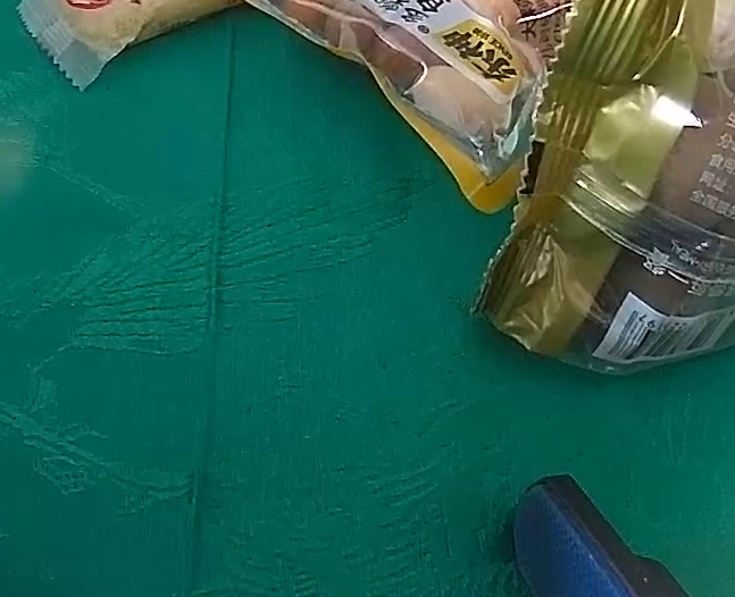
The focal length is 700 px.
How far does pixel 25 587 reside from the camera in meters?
0.096

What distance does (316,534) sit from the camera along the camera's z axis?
0.111 metres

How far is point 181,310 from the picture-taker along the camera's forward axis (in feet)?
0.421

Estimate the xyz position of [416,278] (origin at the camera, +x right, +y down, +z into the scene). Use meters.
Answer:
(0.010, -0.004, 0.141)

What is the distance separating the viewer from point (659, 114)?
3.85 inches

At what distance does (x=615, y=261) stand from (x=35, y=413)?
104 millimetres

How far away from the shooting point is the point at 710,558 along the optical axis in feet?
0.394

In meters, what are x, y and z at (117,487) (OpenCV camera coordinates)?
(-0.041, 0.032, 0.108)

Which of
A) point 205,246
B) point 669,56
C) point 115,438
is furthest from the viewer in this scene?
point 205,246

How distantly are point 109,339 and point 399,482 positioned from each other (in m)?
0.059

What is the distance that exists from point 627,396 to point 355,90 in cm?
9.7

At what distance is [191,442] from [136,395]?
1.3cm

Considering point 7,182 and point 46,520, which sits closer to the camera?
point 46,520

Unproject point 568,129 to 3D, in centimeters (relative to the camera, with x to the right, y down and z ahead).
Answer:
(3.3, -2.6, 10.7)

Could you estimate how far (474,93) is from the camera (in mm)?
145

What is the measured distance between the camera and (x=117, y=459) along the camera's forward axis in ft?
0.364

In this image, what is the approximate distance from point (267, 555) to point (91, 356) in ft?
0.158

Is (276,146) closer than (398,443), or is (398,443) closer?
(398,443)

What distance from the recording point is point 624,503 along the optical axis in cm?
12.3

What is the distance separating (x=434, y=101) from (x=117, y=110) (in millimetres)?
74

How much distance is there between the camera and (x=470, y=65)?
150 mm

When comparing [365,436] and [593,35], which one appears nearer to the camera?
[593,35]

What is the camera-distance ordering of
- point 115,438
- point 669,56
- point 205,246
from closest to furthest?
point 669,56
point 115,438
point 205,246
